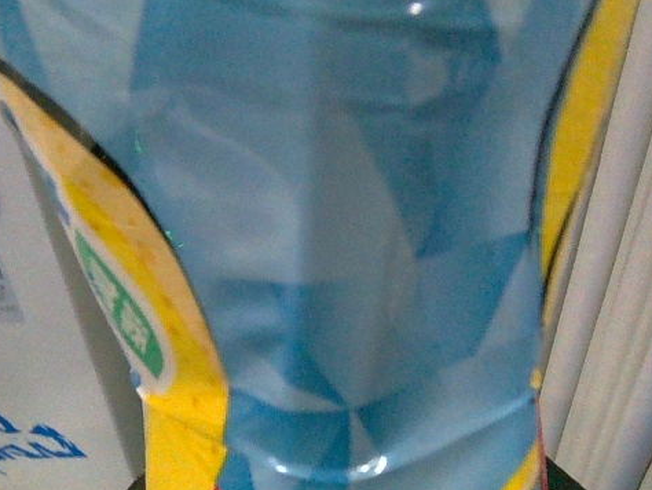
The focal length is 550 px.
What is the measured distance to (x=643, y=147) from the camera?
439 millimetres

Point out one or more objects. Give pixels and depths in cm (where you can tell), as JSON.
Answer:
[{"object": "drink", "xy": [322, 262]}, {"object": "blue label", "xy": [307, 163], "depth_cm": 5.9}]

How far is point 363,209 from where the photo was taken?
61mm

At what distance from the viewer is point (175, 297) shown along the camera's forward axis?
0.212ft

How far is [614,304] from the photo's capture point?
1.512 feet

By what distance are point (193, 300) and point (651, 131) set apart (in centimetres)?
46.1

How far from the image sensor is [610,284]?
46.8 centimetres

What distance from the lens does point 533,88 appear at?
0.065 meters

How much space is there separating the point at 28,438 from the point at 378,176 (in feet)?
1.883

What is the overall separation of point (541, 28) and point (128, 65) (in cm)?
4.5

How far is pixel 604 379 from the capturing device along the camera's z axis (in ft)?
1.549

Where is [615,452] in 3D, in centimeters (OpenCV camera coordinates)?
(24.6, 17.6, 46.6)

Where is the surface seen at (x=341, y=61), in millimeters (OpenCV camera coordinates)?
(2, -18, 57)

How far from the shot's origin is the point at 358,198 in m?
0.061

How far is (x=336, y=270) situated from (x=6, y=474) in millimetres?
631
